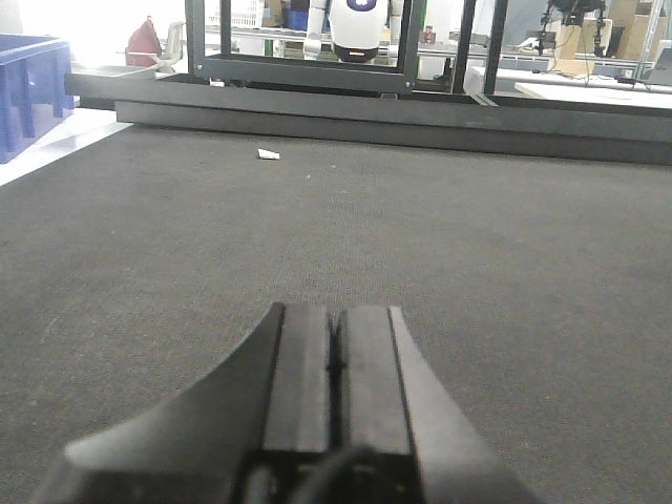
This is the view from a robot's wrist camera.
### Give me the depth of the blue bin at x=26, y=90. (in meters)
0.876 meters

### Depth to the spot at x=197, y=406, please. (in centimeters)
7.8 centimeters

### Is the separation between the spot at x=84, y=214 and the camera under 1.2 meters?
yes

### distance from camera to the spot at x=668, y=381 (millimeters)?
347 millimeters

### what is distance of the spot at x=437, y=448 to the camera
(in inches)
2.9 inches

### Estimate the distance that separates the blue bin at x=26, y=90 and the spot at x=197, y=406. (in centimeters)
96.7 centimeters

